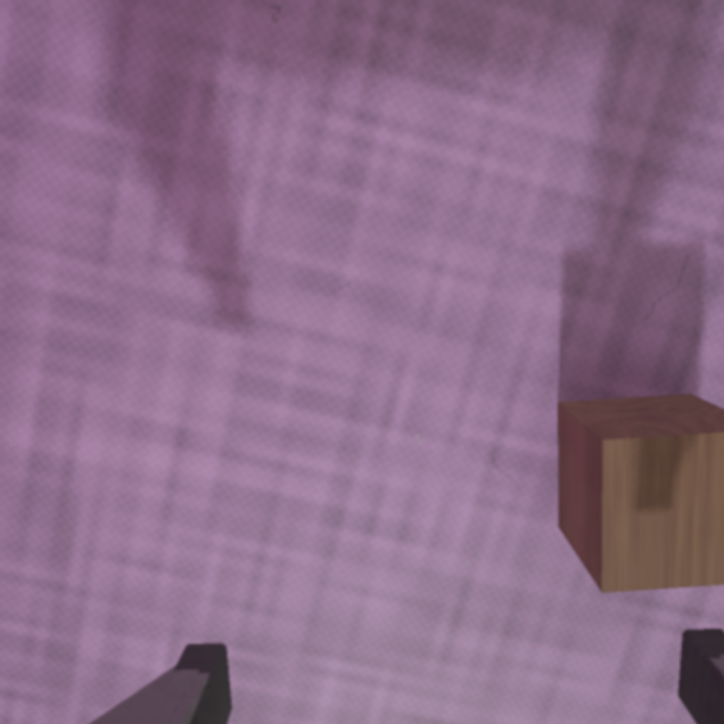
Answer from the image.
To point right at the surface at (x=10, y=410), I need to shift 4in left and 1in up.
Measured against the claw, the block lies right.
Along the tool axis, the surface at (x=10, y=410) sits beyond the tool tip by 2in.
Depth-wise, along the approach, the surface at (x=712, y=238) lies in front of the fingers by 2in.
